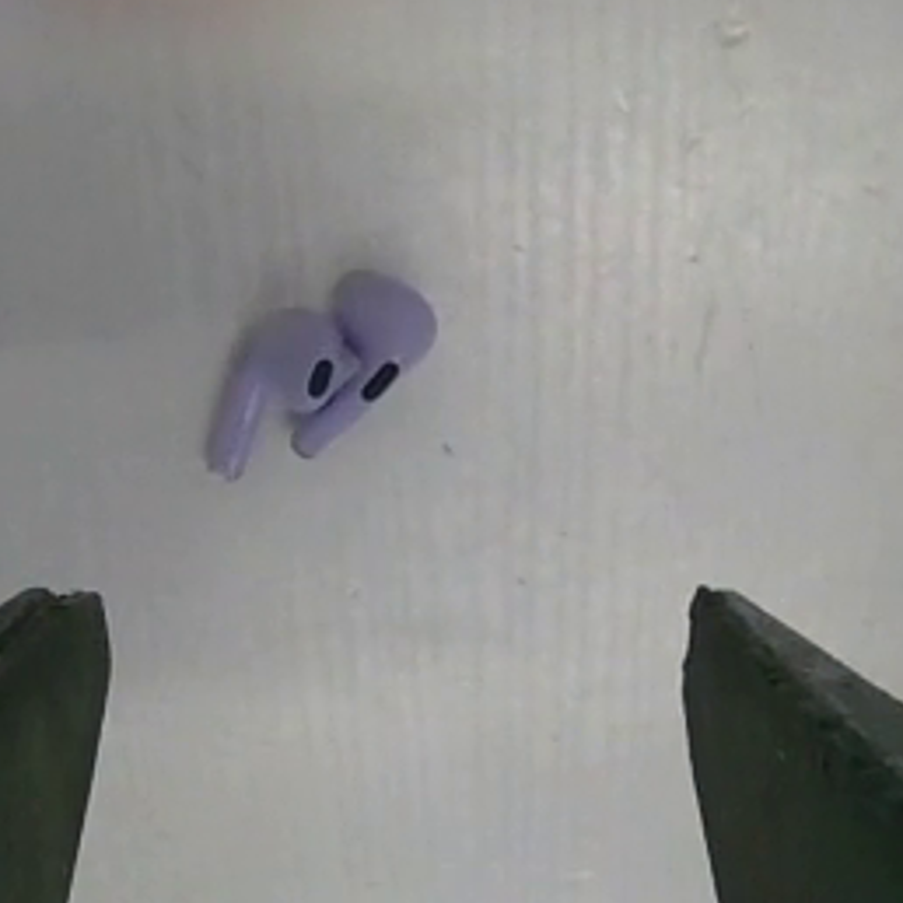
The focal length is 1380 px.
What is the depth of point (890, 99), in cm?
23.2
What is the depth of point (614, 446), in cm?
24.3
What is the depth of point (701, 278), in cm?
23.7
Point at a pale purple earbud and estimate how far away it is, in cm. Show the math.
Position in the image: (295, 362)
Endpoints: (211, 429), (335, 326)
Span in pixels = sqrt((335 - 211)^2 + (429 - 326)^2) = 161 px
Real span ≈ 2.8 cm
Distance = focal length * real span / span in pixels = 1380 * 2.8 / 161 = 24.0 cm
